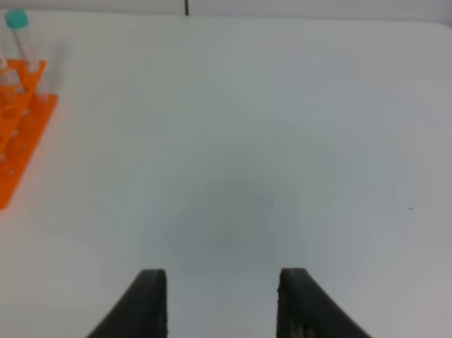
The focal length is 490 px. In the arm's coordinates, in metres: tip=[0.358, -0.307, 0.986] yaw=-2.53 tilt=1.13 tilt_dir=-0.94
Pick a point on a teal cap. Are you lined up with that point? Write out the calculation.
Teal cap: pixel (17, 20)
Spot straight below the gripper: below the image
Error right in the image: about -0.181 m
Error up in the image: about 0.366 m
Image right, in the arm's axes = (cos(yaw), sin(yaw)) = (cos(-2.53), sin(-2.53)) = (-0.819, -0.574)
Image up, in the arm's axes = (-sin(yaw), cos(yaw)) = (0.574, -0.819)
Move = error right * image right + error up * image up = -0.181 * (-0.819, -0.574) + 0.366 * (0.574, -0.819) = (0.358, -0.196) m
Target = tip + move = (0.358, -0.307) + (0.358, -0.196) = (0.716, -0.503) m
Distance to move = sqrt(0.358^2 + (-0.196)^2) = 0.408 m
Lined up (within 0.02 m)? 0.408 >= 0.02, so no
